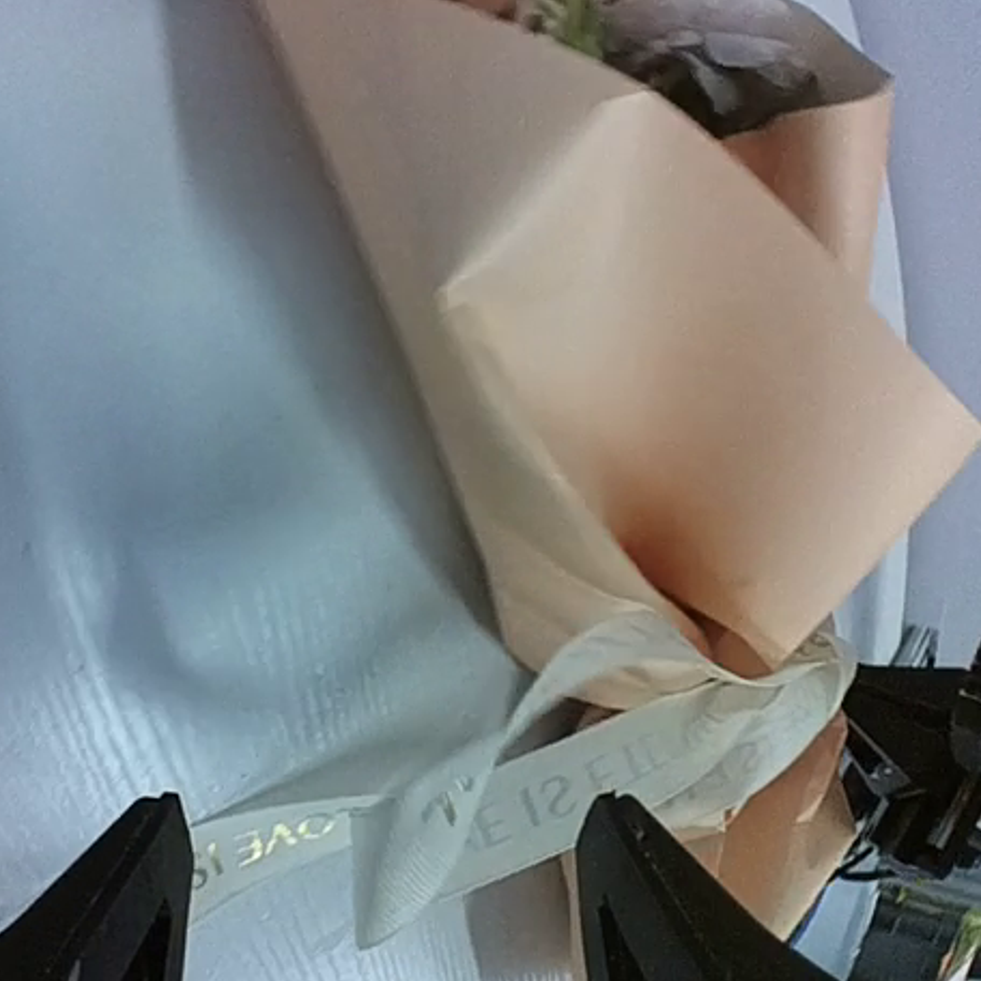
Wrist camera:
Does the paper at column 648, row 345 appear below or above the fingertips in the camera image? Above
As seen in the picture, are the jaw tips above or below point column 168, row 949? Above
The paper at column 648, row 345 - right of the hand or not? Yes
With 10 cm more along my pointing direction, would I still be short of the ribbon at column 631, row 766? No
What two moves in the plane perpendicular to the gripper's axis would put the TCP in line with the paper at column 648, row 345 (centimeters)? 5 cm right / 5 cm up
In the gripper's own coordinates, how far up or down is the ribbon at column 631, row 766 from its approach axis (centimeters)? 6 cm down
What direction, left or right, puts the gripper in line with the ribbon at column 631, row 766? Right
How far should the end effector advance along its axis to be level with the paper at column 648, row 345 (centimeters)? 6 cm
